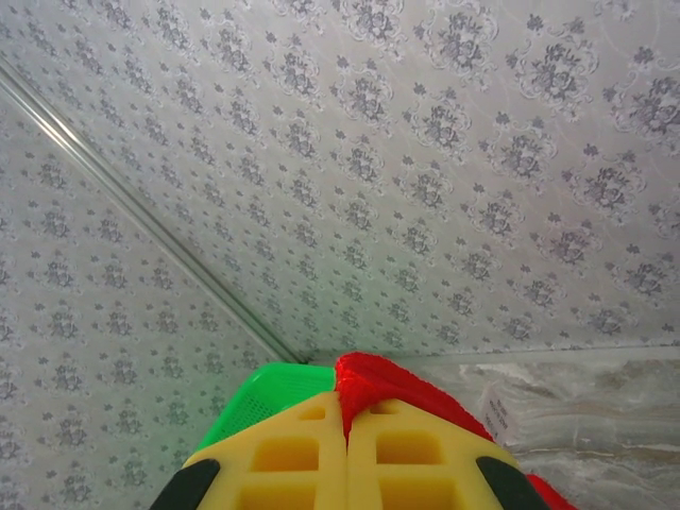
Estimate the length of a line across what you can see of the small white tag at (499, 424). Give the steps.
Actual size ~ 7.4 cm
Opposite edges: (483, 396), (510, 442)
Size in the image = sqrt((510 - 483)**2 + (442 - 396)**2) = 53 px
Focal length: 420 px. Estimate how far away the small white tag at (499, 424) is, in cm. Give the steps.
Distance from the camera = focal length * actual size / size in the image = 420 * 7.4 / 53 = 58.6 cm
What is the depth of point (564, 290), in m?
0.516
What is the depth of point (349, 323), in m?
0.789
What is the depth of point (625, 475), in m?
0.421
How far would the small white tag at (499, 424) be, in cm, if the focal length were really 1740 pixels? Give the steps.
Distance from the camera = focal length * actual size / size in the image = 1740 * 7.4 / 53 = 242.9 cm
